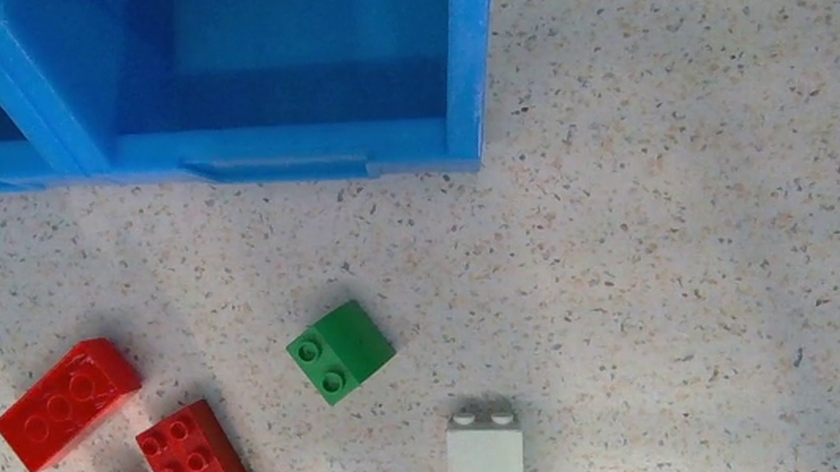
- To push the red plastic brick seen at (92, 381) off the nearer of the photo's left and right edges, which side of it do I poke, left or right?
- right
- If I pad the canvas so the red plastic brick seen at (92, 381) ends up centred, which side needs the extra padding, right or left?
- left
